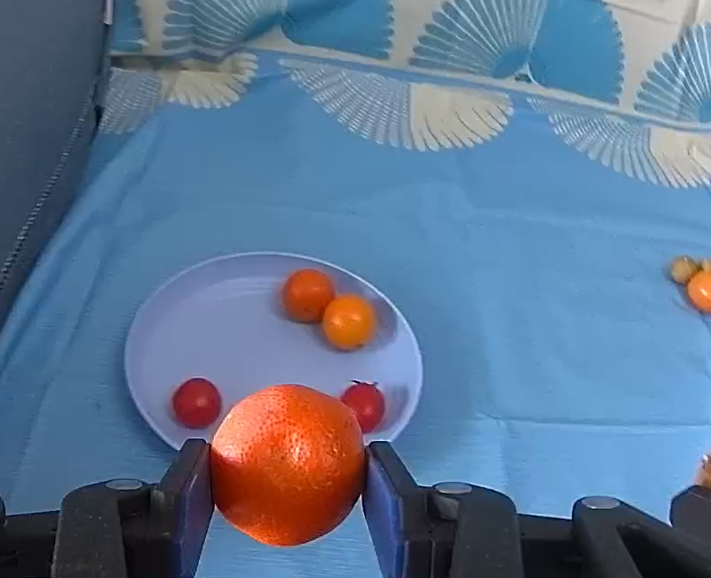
the point at (x=686, y=512) depth value	7.0 in
the point at (x=337, y=511) depth value	5.1 in
the point at (x=282, y=466) depth value	5.0 in
the point at (x=237, y=499) depth value	5.0 in
the point at (x=227, y=457) depth value	5.1 in
the point at (x=21, y=95) depth value	18.5 in
the point at (x=231, y=123) depth	25.7 in
real distance the point at (x=227, y=457) to the point at (x=231, y=123)	22.4 in
